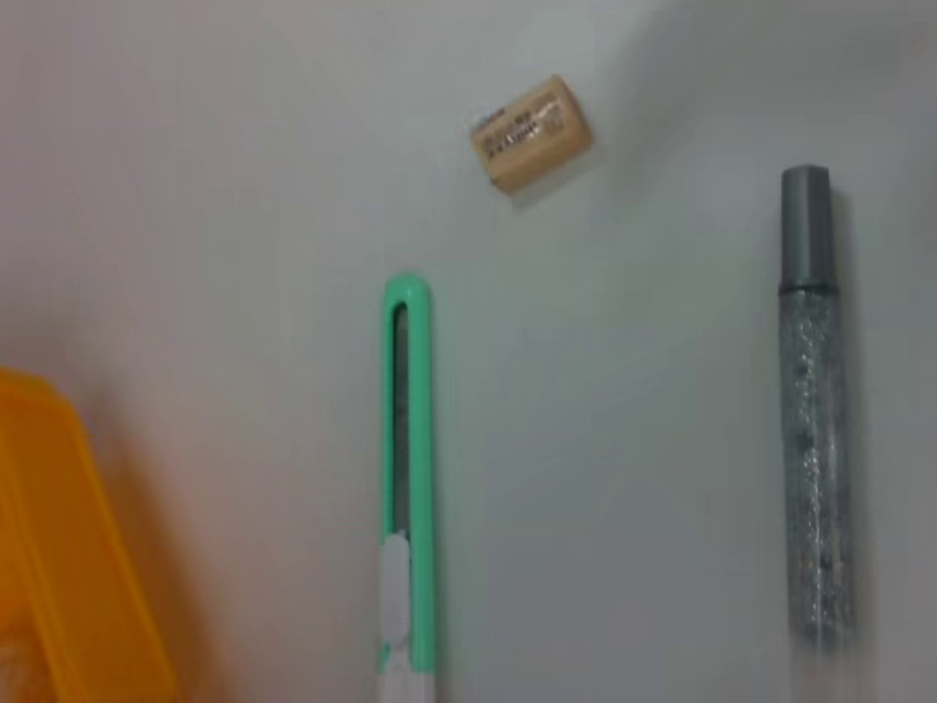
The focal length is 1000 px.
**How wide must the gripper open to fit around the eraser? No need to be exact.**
2 centimetres

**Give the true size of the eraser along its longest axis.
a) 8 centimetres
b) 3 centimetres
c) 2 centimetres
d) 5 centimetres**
b

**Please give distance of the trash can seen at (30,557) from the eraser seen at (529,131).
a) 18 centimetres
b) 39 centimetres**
a

